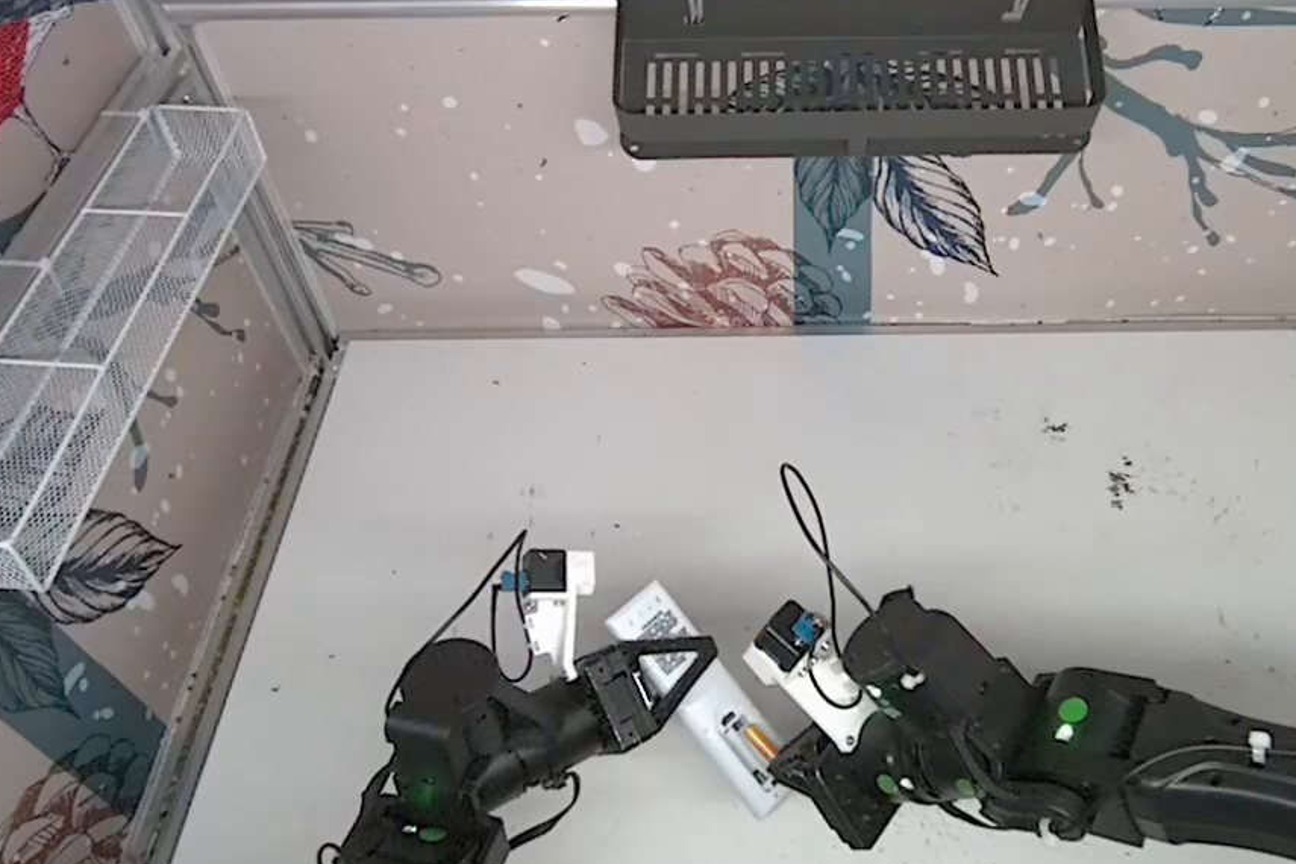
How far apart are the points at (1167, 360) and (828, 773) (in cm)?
74.6
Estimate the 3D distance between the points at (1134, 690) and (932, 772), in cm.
13.2
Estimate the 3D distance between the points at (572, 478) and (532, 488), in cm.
4.1
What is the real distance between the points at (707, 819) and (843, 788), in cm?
25.1
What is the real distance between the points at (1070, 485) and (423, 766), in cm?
69.4
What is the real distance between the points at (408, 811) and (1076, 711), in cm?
40.8
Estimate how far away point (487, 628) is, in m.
0.78
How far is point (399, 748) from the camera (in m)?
0.64
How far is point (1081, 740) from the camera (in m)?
0.57
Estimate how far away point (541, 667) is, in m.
0.76
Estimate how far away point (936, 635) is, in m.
0.59
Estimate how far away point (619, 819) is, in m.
0.90
